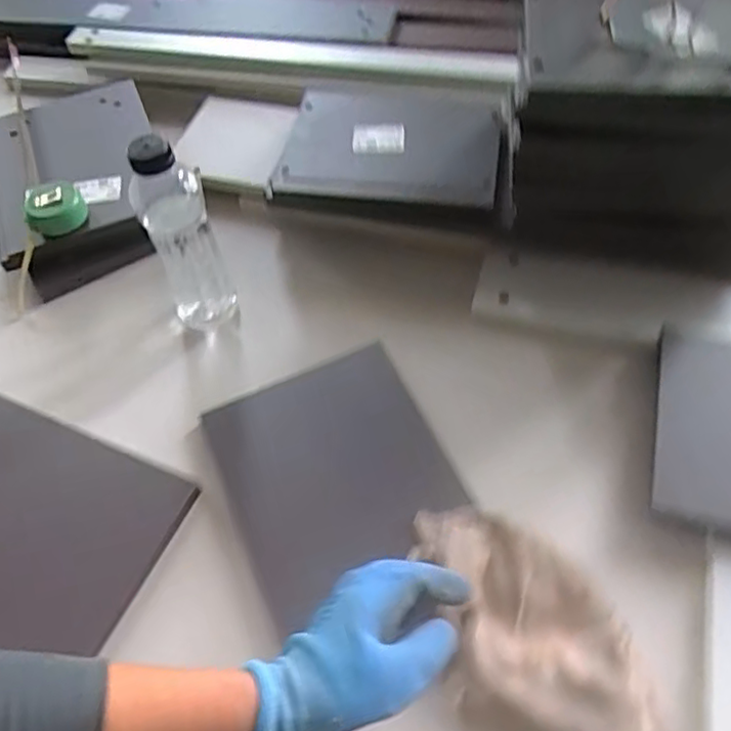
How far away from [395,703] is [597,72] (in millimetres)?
546

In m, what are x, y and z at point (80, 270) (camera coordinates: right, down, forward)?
(-0.346, -0.115, 0.811)

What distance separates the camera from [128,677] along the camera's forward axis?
1.256 ft

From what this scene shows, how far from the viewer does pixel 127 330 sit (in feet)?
2.512

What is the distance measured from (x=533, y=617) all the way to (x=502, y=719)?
82 mm

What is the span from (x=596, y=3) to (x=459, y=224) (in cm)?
26.0

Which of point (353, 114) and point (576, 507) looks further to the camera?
point (353, 114)

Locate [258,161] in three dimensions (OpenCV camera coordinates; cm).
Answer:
(-17.1, -32.7, 106.9)

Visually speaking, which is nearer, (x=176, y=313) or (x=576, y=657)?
(x=576, y=657)

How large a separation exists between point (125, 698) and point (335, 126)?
671 millimetres

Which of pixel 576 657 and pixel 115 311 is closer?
pixel 576 657

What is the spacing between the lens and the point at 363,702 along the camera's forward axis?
1.310 feet

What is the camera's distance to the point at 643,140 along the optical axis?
2.181ft

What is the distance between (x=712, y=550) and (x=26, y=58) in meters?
1.193

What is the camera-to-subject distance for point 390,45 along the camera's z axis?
1.048 m

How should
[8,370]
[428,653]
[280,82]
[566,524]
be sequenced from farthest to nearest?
[280,82] > [8,370] > [566,524] > [428,653]

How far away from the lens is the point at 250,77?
3.424 feet

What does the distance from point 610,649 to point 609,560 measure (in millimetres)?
86

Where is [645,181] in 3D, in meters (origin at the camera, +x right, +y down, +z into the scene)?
(0.292, -0.192, 0.696)

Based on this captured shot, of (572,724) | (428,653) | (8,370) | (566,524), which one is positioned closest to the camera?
(428,653)

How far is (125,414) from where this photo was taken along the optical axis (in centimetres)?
69.5

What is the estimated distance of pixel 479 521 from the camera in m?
0.585

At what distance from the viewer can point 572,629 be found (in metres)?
0.546
